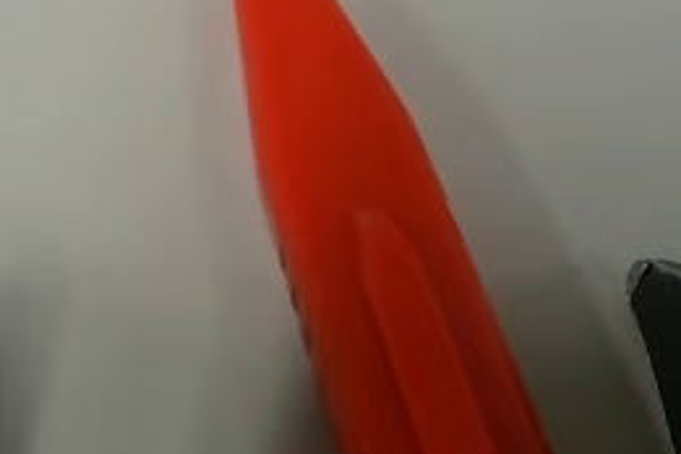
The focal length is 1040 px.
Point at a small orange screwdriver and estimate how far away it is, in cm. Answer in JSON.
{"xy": [403, 335], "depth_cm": 8.7}
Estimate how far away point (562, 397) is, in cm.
9.3
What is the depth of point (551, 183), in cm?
10.1
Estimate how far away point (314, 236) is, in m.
0.095
